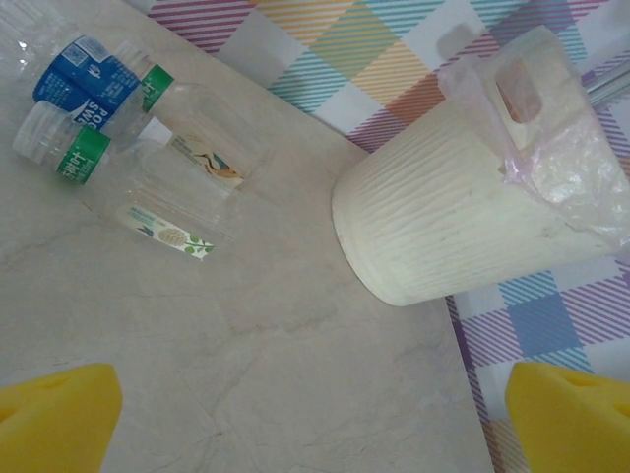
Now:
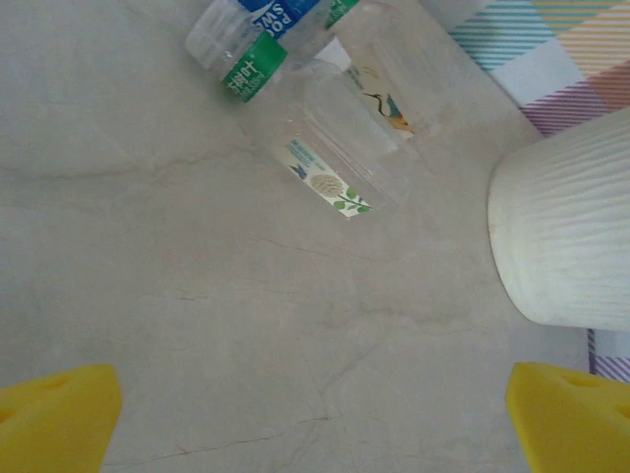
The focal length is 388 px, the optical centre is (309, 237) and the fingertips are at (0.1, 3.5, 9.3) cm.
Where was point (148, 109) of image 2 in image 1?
out of view
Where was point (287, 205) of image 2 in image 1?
[144, 261]
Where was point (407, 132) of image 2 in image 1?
[237, 179]
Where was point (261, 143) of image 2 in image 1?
[106, 214]
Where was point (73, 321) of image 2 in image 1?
out of view
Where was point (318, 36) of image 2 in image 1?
[138, 119]
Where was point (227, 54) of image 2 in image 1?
[55, 148]
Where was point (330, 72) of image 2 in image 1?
[152, 148]
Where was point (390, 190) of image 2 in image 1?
[225, 229]
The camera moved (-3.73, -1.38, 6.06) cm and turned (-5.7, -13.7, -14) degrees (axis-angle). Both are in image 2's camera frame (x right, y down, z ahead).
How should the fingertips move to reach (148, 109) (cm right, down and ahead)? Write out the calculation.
Same point in image 1: out of view, so can't triangulate
Estimated depth ~ 21.7 cm
Right of the camera = (x - centre x) * depth / focal length = (148 - 309) * 21.7 / 388 = -9.0 cm
Down from the camera = (y - centre y) * depth / focal length = (109 - 237) * 21.7 / 388 = -7.2 cm
From the fingertips = (right, down, depth) - fingertips = (-9.0, -7.2, 21.7) - (0.1, 3.5, 9.3) = (-9.1, -10.7, 12.4) cm
Between the fingers? no
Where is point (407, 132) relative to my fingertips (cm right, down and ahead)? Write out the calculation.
Same point in image 1: (237, 179)
Lens distortion: small
Without the rotation = (237, 179) rotated by (5.7, 13.7, 14) degrees = (350, 135)
Shift in x = 350 - 407 = -57 px
Pixels from centre = 350 - 309 = 41 px
Depth = (focal length * move right - pixels from centre * move ahead) / shift = (388 * (-3.73) - 41 * 6.06) / (-57) = (-1447.24 - 248.46) / (-57) = -1695.7 / (-57) = 29.7 cm
Right of the camera = (x - centre x) * depth / focal length = (407 - 309) * 29.7 / 388 = 7.5 cm
Down from the camera = (y - centre y) * depth / focal length = (132 - 237) * 29.7 / 388 = -8.0 cm
From the fingertips = (right, down, depth) - fingertips = (7.5, -8.0, 29.7) - (0.1, 3.5, 9.3) = (7.4, -11.5, 20.4) cm
Between the fingers? no
